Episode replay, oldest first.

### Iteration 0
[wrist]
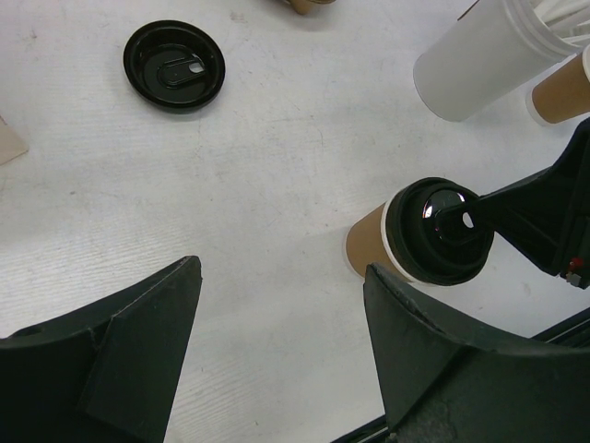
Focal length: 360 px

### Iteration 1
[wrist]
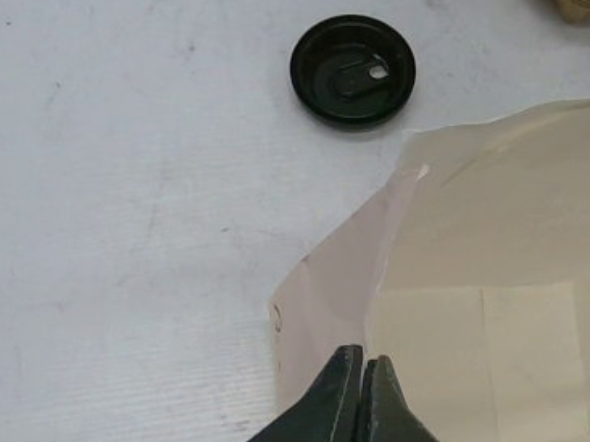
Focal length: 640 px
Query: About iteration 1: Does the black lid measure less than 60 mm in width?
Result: No
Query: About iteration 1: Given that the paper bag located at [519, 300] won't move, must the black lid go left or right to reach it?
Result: Right
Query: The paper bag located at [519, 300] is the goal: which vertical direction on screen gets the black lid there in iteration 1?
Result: Down
